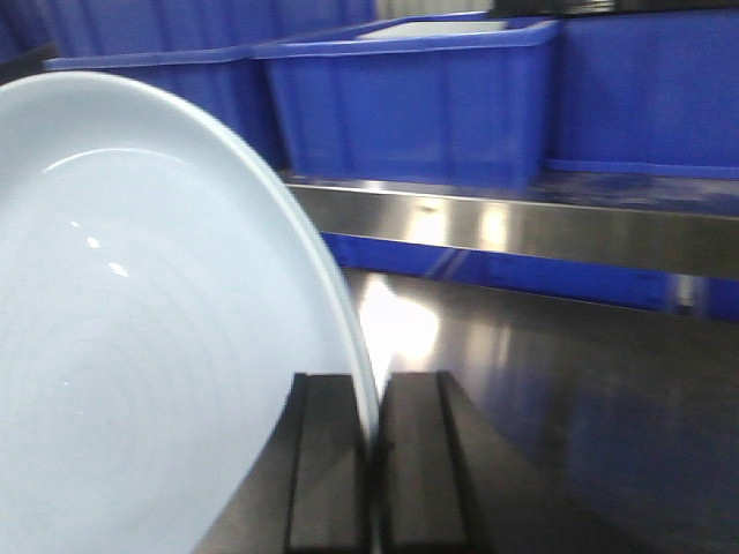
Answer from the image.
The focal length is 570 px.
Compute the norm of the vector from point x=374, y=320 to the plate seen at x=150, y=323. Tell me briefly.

The straight-line distance between point x=374, y=320 and the plate seen at x=150, y=323 is 469 millimeters.

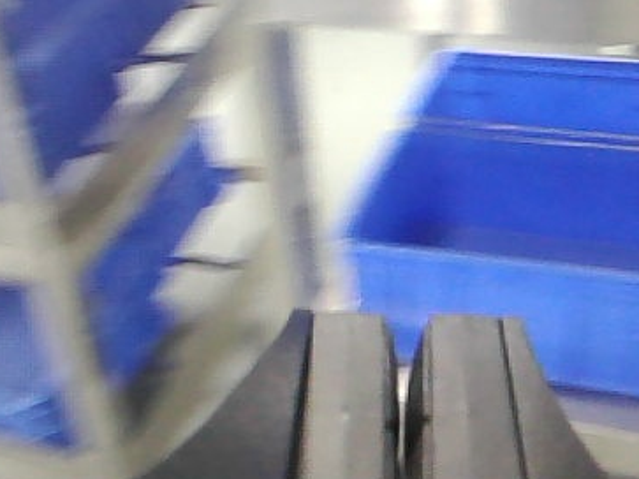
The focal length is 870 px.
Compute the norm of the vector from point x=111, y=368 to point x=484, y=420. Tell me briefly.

The straight-line distance between point x=111, y=368 and point x=484, y=420 is 1097 millimeters.

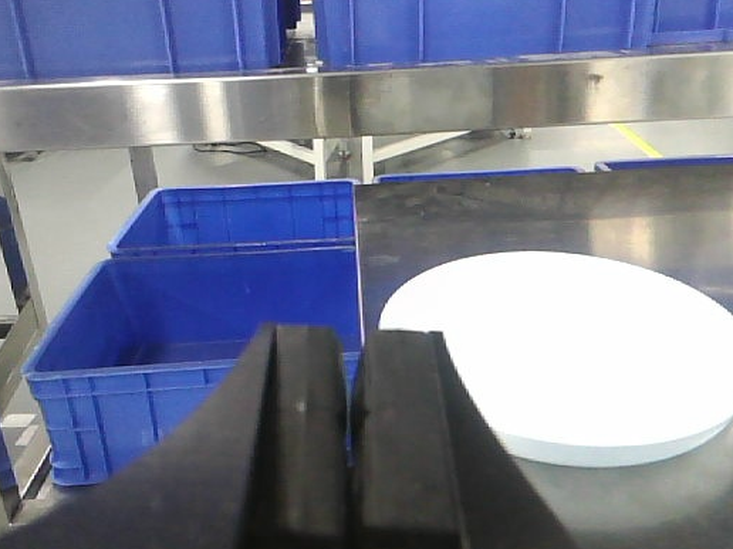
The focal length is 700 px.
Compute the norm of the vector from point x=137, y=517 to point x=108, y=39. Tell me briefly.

The straight-line distance between point x=137, y=517 and point x=108, y=39 is 661 millimeters.

